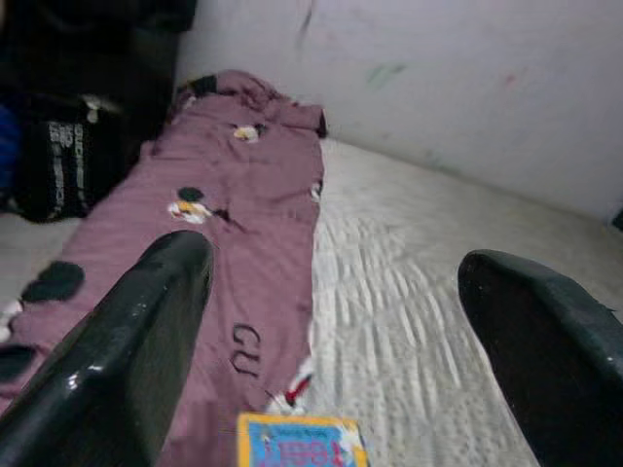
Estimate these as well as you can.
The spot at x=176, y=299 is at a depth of 7 cm.
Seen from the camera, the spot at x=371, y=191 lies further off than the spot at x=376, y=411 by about 61 cm.
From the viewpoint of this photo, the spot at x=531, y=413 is 7 cm away.
